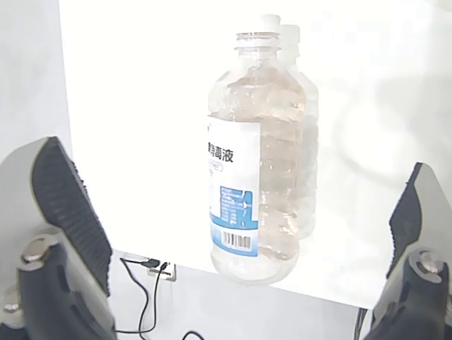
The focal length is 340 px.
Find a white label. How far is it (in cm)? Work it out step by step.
Pixel: (233, 145)
Opposite edges: (233, 122), (233, 253)
Span in the image = 253 - 122 = 131 px
Real span ≈ 8.7 cm
Depth = focal length · real span / span in the image = 340 · 8.7 / 131 = 22.6 cm
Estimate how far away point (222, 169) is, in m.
0.219
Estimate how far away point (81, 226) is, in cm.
10.2
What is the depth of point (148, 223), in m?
0.330
